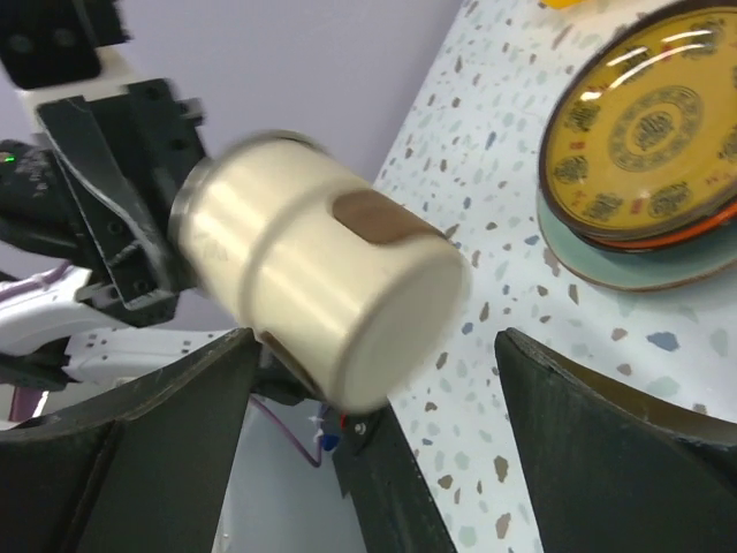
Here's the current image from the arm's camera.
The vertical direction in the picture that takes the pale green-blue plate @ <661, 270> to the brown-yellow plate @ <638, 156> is up.
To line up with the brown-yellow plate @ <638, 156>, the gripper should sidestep right.
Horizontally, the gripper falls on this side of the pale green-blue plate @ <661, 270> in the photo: left
